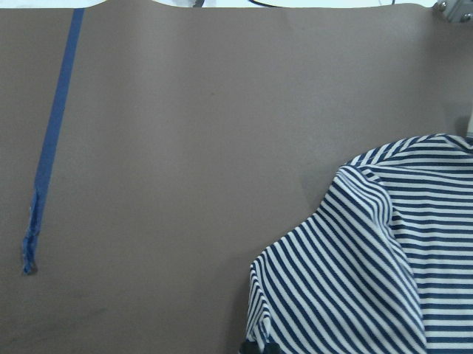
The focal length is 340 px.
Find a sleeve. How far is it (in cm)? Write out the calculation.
Pixel: (334, 287)
Opposite edges: (256, 259), (406, 259)
Size in pixels = 406 - 256 = 150 px
Actual size ≈ 9.4 cm
Distance = focal length × actual size / size in pixels = 340 × 9.4 / 150 = 21.3 cm
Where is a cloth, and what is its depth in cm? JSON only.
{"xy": [372, 276], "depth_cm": 20.9}
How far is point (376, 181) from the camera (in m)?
0.242
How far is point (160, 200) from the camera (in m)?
0.235
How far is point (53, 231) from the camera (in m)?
0.219
